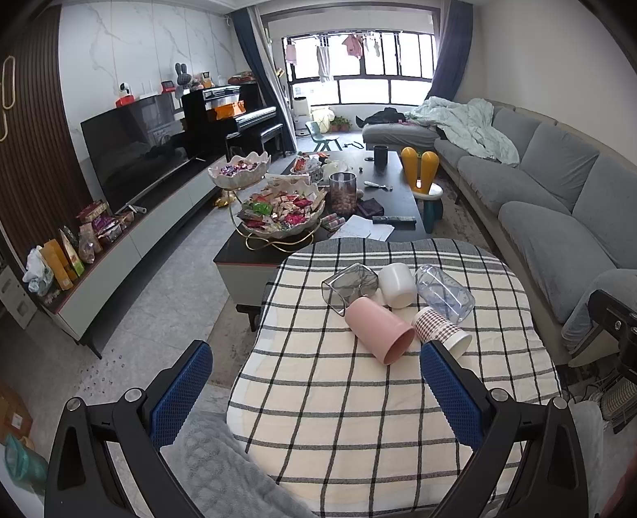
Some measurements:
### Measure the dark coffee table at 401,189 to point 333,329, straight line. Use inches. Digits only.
34.5

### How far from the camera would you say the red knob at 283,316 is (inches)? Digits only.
Red knob not found

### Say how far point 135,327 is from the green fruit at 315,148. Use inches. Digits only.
Not visible

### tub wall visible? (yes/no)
No

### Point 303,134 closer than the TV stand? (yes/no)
No

